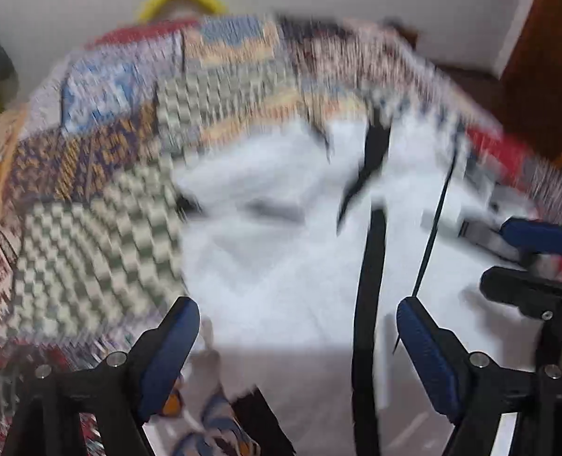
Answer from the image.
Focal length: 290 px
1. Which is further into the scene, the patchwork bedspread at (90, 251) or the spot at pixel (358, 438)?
the patchwork bedspread at (90, 251)
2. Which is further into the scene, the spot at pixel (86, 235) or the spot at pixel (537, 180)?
the spot at pixel (86, 235)
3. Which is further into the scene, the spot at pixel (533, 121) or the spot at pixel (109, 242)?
the spot at pixel (533, 121)
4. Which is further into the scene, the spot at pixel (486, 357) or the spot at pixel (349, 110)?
the spot at pixel (349, 110)
